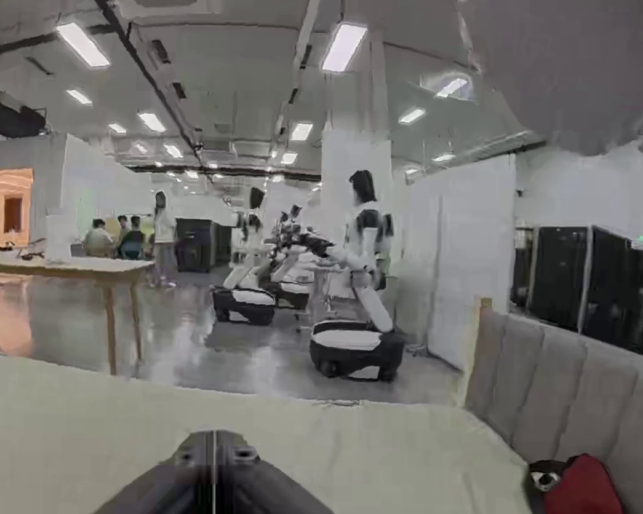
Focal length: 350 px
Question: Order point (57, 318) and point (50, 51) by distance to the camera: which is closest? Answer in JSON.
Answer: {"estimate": "point (57, 318)"}

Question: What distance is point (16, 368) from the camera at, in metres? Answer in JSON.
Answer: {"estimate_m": 0.81}

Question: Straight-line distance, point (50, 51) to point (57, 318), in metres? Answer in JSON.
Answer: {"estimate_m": 6.50}

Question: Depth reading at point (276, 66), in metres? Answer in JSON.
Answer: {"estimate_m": 7.10}

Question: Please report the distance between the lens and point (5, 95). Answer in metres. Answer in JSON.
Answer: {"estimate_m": 4.08}

